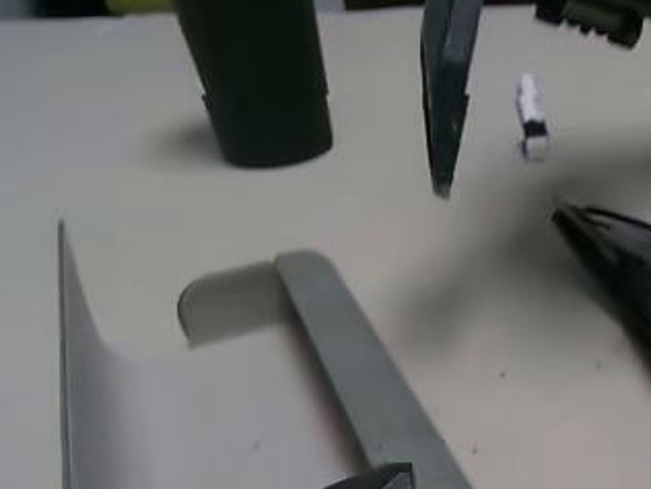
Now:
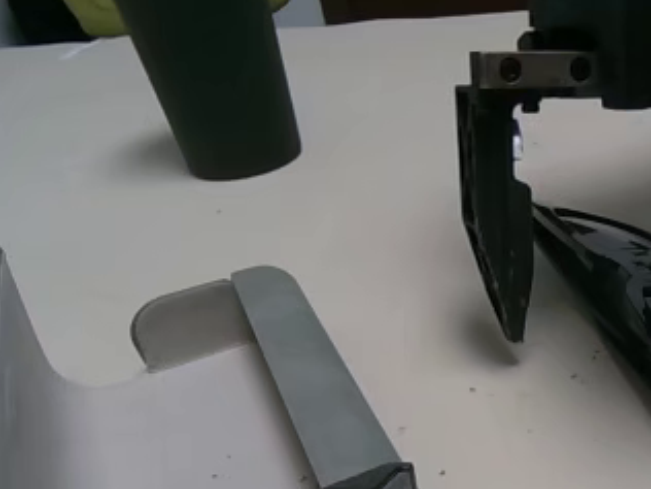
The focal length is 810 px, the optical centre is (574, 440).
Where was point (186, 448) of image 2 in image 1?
[230, 419]
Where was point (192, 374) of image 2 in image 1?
[234, 350]
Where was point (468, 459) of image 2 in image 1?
[499, 438]
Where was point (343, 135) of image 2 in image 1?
[374, 128]
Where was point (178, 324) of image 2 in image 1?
[221, 303]
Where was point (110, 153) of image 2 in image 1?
[149, 138]
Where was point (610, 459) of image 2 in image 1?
[634, 443]
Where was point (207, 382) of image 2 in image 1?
[248, 358]
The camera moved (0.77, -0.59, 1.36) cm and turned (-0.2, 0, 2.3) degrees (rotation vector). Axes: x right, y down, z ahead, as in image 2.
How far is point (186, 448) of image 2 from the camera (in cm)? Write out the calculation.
Same point in image 1: (230, 419)
Lens distortion: small
Without the rotation = (230, 419) rotated by (0.2, 0, -2.3) degrees = (229, 430)
Disparity in x = 229 − 186 = 43 px
Pixels from centre = 229 − 574 = -345 px
Depth = (focal length × move right − pixels from centre × move ahead) / disparity = (810 × 0.77 − (-345) × 1.36) / 43 = (623.7 − (-469.2)) / 43 = 1092.9 / 43 = 25.4 cm
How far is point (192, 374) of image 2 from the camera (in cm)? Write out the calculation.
Same point in image 1: (234, 350)
Lens distortion: small
Without the rotation = (234, 350) rotated by (0.2, 0, -2.3) degrees = (230, 361)
Disparity in x = 230 − 192 = 38 px
Pixels from centre = 230 − 574 = -344 px
Depth = (focal length × move right − pixels from centre × move ahead) / disparity = (810 × 0.77 − (-344) × 1.36) / 38 = (623.7 − (-467.84)) / 38 = 1091.54 / 38 = 28.7 cm
